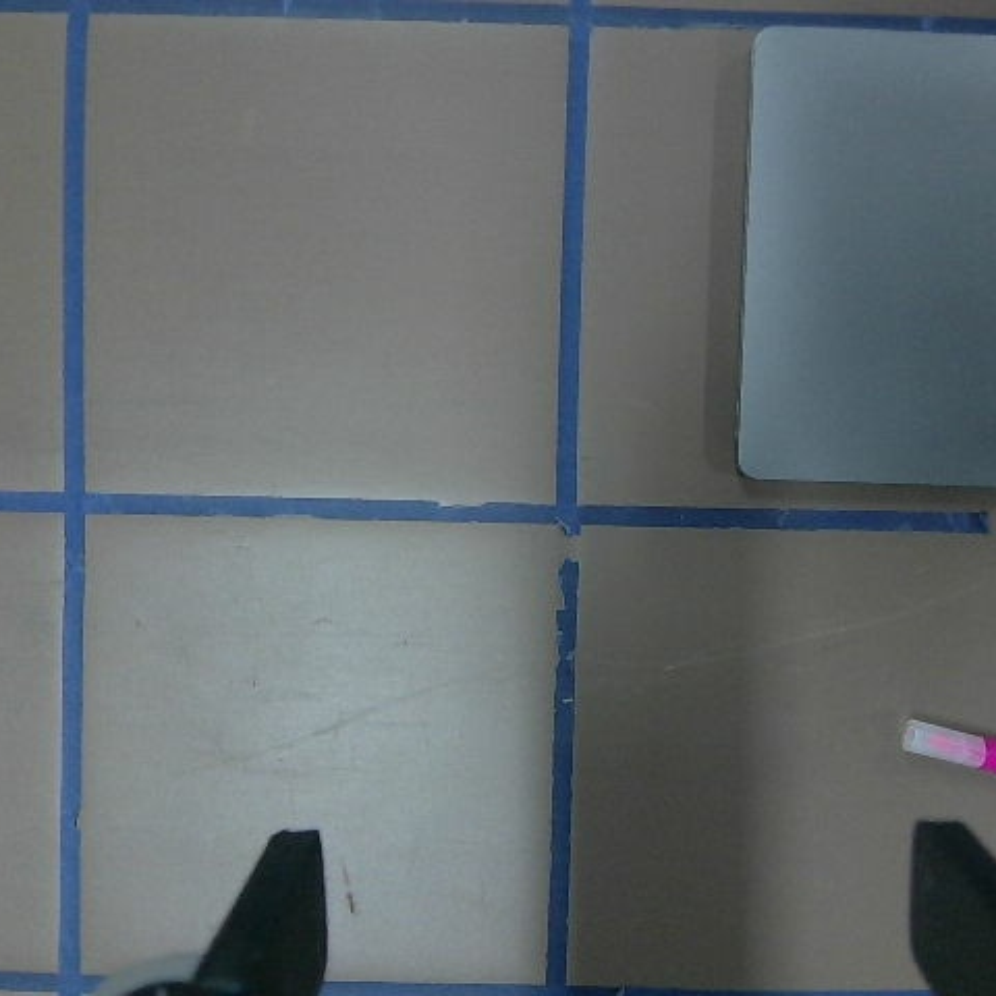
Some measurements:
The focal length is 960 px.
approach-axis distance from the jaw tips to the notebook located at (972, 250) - 31.4 centimeters
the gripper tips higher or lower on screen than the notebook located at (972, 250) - Lower
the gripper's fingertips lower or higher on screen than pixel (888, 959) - Higher
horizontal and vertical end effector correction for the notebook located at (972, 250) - Right 19.6 centimeters, up 14.5 centimeters
